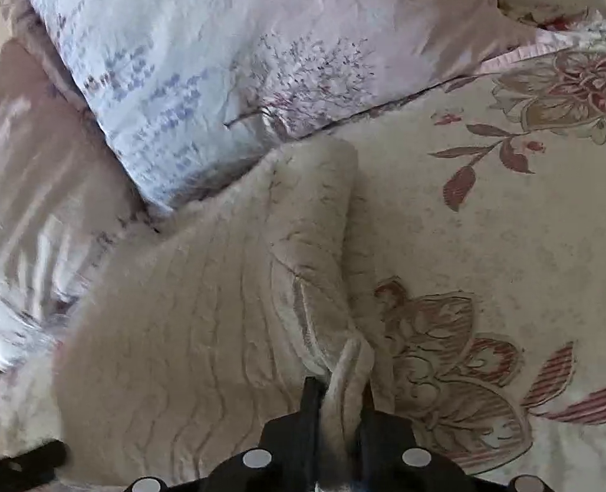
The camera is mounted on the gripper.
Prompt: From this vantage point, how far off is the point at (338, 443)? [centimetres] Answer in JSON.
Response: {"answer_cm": 8.9}

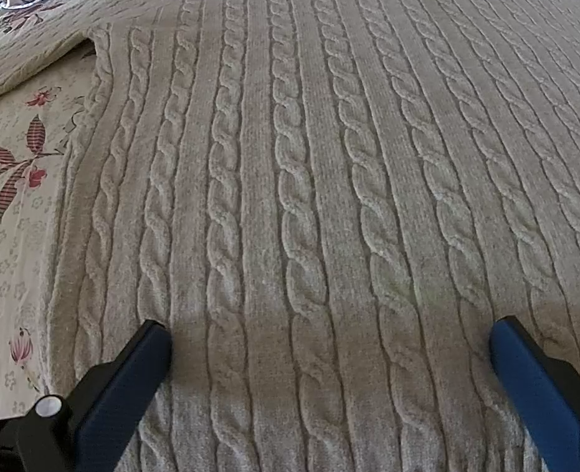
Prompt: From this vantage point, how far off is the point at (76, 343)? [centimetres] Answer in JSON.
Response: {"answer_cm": 11.6}

